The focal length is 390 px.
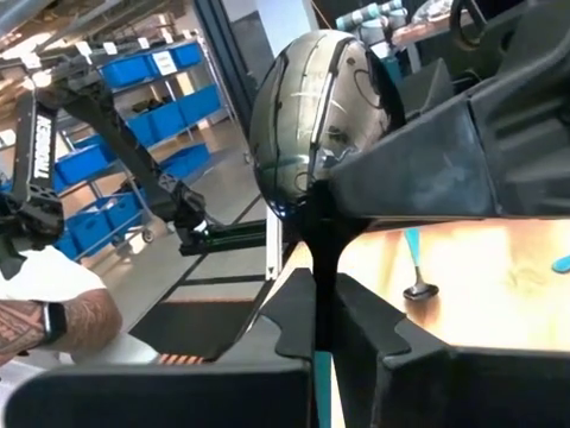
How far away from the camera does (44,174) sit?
50.1 cm

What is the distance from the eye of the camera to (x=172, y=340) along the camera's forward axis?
6.565 feet

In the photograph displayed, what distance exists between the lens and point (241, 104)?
592mm

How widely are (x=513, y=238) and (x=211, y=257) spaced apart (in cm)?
247.0

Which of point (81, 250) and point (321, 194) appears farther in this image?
point (81, 250)

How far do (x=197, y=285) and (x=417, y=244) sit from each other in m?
2.097

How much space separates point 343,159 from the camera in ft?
0.315

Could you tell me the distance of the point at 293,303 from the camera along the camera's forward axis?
3.16 inches

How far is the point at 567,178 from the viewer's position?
93 millimetres

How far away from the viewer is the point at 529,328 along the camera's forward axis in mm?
359

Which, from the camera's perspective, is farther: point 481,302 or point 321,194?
point 481,302

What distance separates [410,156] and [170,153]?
401.5 centimetres

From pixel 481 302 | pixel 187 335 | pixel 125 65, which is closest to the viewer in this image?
pixel 481 302

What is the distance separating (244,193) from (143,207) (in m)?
0.927

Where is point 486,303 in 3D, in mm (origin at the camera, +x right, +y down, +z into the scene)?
(213, 95, 406)

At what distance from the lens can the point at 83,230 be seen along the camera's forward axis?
3044mm

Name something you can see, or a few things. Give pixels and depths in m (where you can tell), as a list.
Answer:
- dark shiny bowl [310, 119]: 0.098 m
- blue handle [320, 392]

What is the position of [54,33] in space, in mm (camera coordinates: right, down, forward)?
(-2689, -2093, 4428)
